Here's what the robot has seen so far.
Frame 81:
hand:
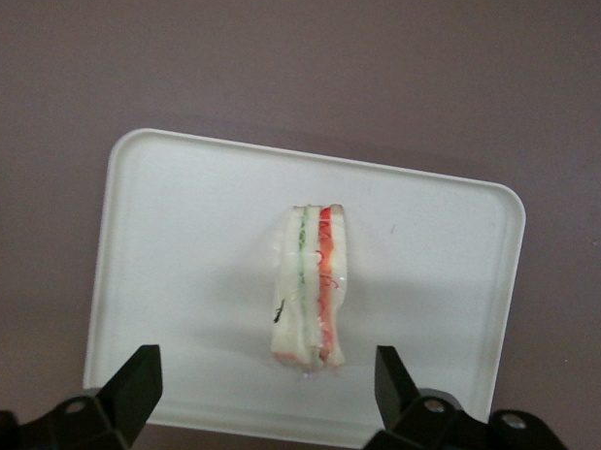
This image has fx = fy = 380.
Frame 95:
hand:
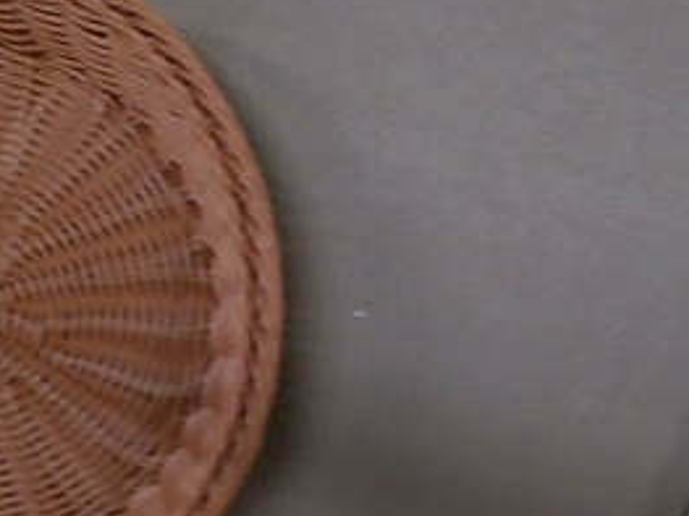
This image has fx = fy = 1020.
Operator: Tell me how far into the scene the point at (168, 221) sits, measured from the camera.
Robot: Along the camera's viewing axis, the point at (168, 221) is 427 millimeters out.
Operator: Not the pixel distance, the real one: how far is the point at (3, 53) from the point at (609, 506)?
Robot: The distance of the point at (3, 53) from the point at (609, 506) is about 313 millimeters.
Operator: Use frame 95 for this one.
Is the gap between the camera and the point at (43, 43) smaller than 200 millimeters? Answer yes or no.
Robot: No
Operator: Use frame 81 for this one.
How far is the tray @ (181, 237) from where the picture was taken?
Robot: The tray @ (181, 237) has a depth from the camera of 343 millimeters.
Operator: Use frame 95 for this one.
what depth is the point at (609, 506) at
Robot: Along the camera's viewing axis, the point at (609, 506) is 403 millimeters out.
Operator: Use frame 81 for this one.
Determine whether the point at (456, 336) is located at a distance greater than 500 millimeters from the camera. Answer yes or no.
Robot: No
